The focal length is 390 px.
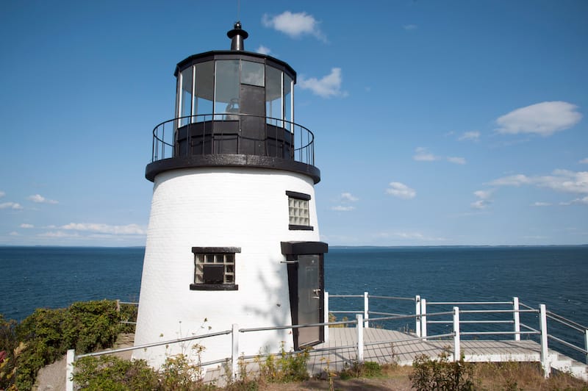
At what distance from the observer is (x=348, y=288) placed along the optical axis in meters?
51.2

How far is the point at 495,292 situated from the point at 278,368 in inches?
1730

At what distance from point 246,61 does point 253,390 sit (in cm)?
772

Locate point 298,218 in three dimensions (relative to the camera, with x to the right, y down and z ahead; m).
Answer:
(0.11, 0.63, 10.76)

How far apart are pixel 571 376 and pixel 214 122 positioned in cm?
1055

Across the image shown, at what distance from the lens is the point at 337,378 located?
7.90 metres

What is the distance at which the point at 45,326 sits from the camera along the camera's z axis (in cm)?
1214

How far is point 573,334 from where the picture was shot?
23.2 meters

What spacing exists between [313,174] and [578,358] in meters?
18.0

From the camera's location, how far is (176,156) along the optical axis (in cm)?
1003

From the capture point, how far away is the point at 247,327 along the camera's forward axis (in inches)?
366

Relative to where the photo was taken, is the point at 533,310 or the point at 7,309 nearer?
the point at 533,310

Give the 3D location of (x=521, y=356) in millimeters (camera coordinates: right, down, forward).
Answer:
(5588, 3945, 9664)

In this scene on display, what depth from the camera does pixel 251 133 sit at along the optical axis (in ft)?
33.4

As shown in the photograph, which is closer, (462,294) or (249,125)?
(249,125)

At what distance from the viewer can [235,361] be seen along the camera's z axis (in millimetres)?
7566

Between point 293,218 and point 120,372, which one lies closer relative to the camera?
point 120,372

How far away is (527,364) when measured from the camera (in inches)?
370

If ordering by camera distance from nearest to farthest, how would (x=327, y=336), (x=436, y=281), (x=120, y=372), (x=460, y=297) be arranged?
(x=120, y=372) < (x=327, y=336) < (x=460, y=297) < (x=436, y=281)

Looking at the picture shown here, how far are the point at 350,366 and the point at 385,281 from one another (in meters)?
55.2

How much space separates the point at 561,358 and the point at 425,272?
70.8m

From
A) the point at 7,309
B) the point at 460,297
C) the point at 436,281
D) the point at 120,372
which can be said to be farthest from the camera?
the point at 436,281

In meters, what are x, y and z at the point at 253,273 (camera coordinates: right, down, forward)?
(-0.97, 1.90, 9.55)
